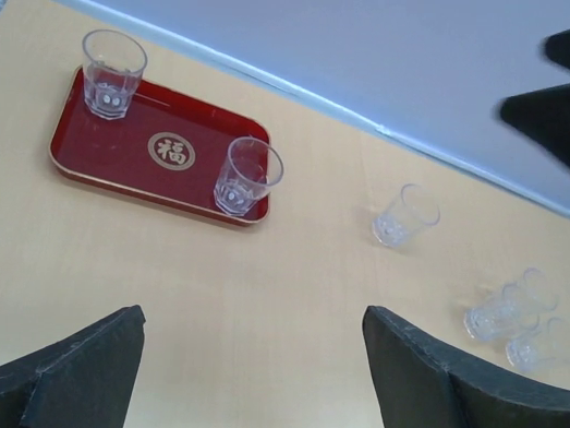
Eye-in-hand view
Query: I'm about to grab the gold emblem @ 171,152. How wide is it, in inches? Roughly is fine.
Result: A gripper closing on the gold emblem @ 171,152 needs an opening of about 2 inches.
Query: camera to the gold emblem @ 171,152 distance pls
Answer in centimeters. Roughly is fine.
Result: The z-distance from the camera to the gold emblem @ 171,152 is 50 centimeters.
